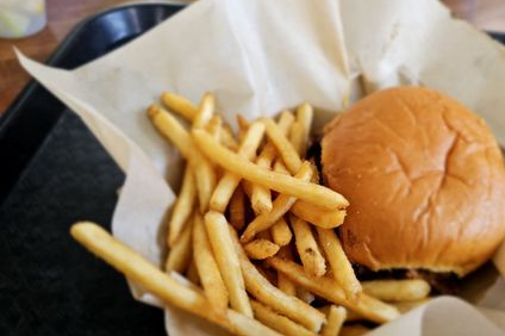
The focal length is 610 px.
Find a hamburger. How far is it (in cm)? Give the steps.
Location: (417, 184)
Opposite edges: (355, 105), (484, 262)
Size in pixels = √((484 - 355)² + (262 - 105)²) = 203 px
Physical size ≈ 9.4 cm
Distance from the camera = focal length × physical size / size in pixels = 610 × 9.4 / 203 = 28.2 cm
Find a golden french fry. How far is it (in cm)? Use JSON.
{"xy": [189, 298], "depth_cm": 30.8}
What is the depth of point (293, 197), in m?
0.171
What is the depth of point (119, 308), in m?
0.383
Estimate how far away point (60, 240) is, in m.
0.415
